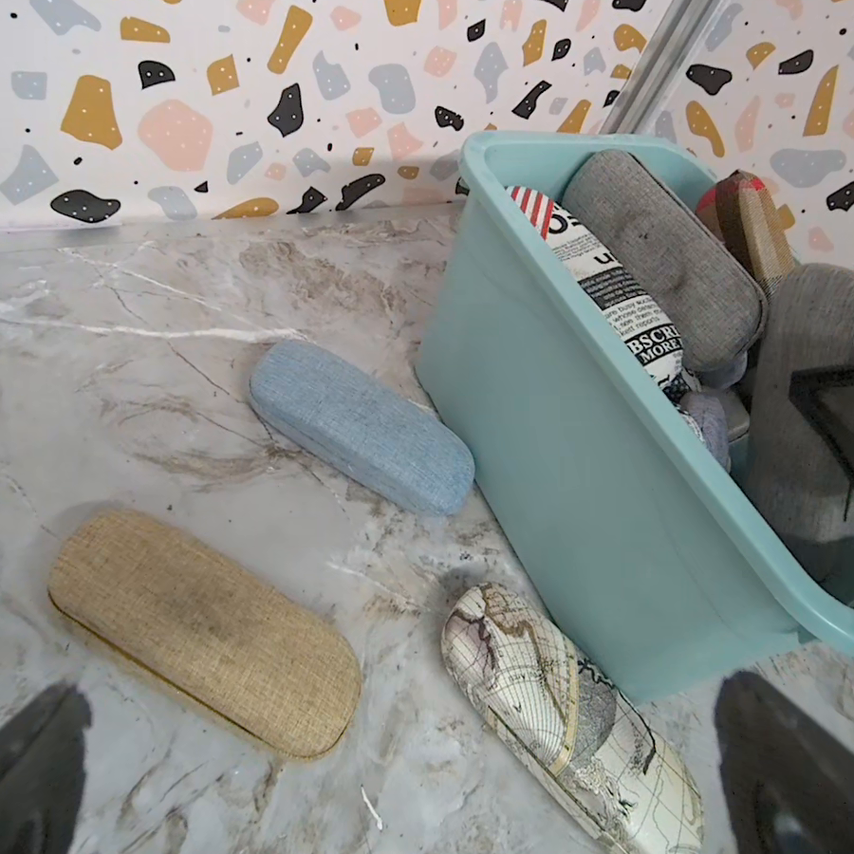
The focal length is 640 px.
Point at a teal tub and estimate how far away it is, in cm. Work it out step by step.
Position in the image: (677, 590)
Edge pixels: (470, 195), (833, 646)
Span in the image = √((833 − 470)² + (646 − 195)²) = 579 px
Actual span ≈ 26.9 cm
Distance from the camera = focal length × actual span ÷ span in the image = 640 × 26.9 ÷ 579 = 29.7 cm
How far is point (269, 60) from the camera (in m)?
0.494
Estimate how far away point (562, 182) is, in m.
0.455
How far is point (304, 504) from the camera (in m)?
0.398
